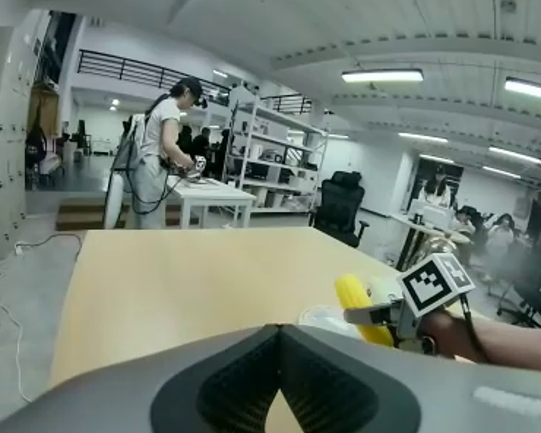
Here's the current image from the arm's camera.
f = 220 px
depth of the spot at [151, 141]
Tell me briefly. Relative to the camera, the spot at [151, 141] sits at a depth of 1.302 m.
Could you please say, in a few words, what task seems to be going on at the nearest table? Picking up or placing an object with a gripper.
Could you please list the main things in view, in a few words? Table, yellow object, white dish, marker cube, arm, people, shelves, office chair, lockers, lights.
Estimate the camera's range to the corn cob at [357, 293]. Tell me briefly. The camera is separated from the corn cob at [357, 293] by 0.364 m.
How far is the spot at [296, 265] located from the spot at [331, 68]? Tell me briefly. Straight-line distance, the spot at [296, 265] to the spot at [331, 68]: 3.756 m.
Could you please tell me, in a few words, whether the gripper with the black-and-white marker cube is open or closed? Closed around a yellow object.
